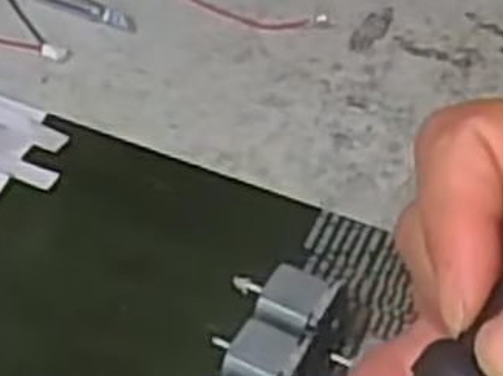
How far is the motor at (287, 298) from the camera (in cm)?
32.0
